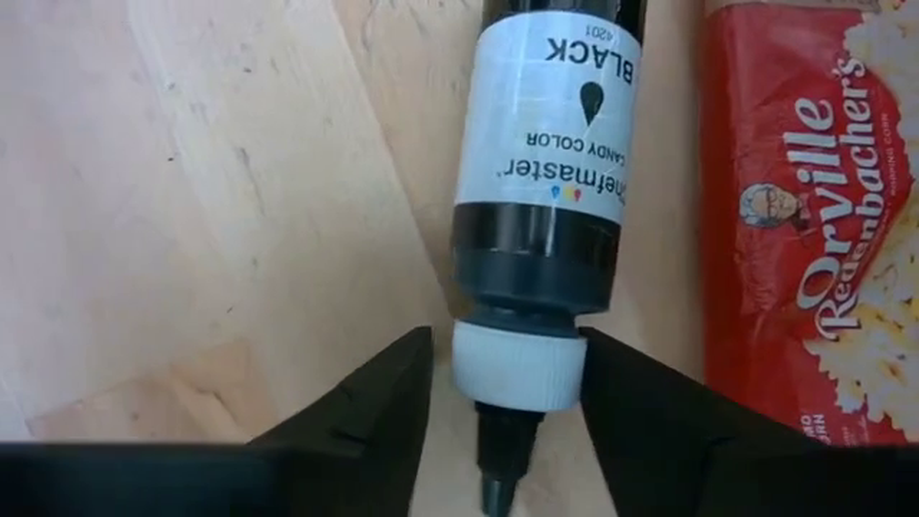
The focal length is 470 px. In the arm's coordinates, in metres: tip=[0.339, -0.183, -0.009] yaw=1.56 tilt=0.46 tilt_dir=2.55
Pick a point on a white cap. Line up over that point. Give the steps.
White cap: at (519, 371)
Where the gripper would land: (506, 344)
Gap right in the image ≈ -0.005 m (as if seen from straight overhead; perspective puts the point's pixel right of the landing spot)
Gap up in the image ≈ -0.002 m
Image right, in the arm's axes = (cos(yaw), sin(yaw)) = (cos(1.56), sin(1.56)) = (0.011, 1.000)
Image up, in the arm's axes = (-sin(yaw), cos(yaw)) = (-1.000, 0.011)
Move = gap right × image right + gap up × image up = -0.005 × (0.011, 1.000) + (-0.002) × (-1.000, 0.011) = (0.002, -0.005) m
Goal = tip + move = (0.339, -0.183) + (0.002, -0.005) = (0.341, -0.188) m
Length of the move = √(0.002² + (-0.005)²) = 0.005 m
Already lined up (within 0.02 m)? 0.005 < 0.02, so yes
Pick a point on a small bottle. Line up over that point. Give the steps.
Small bottle: at (547, 141)
Where the gripper would land: (506, 344)
Gap right in the image ≈ -0.001 m
Gap up in the image ≈ 0.040 m
Image right, in the arm's axes = (cos(yaw), sin(yaw)) = (cos(1.56), sin(1.56)) = (0.011, 1.000)
Image up, in the arm's axes = (-sin(yaw), cos(yaw)) = (-1.000, 0.011)
Move = gap right × image right + gap up × image up = -0.001 × (0.011, 1.000) + 0.040 × (-1.000, 0.011) = (-0.040, -0.001) m
Goal = tip + move = (0.339, -0.183) + (-0.040, -0.001) = (0.299, -0.184) m
Length of the move = √((-0.040)² + (-0.001)²) = 0.040 m
Already lined up (within 0.02 m)? 0.040 ≥ 0.02, so no
